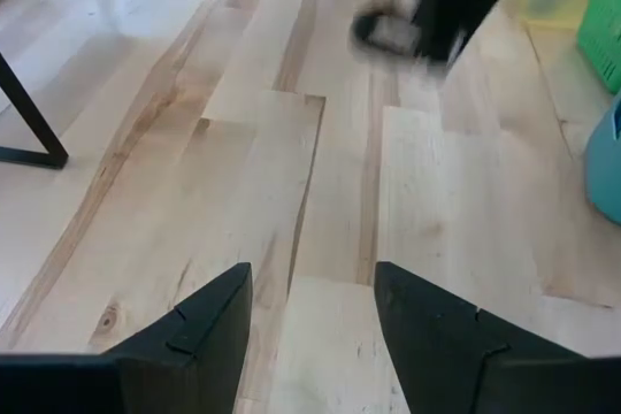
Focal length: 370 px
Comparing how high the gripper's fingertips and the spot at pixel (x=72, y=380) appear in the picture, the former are higher.
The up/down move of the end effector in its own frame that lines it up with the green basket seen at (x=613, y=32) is 9 cm up.
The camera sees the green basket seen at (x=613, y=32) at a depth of 29 cm.
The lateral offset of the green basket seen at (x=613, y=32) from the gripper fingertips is 25 cm right.
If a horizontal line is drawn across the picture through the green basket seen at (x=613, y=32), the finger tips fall below it.
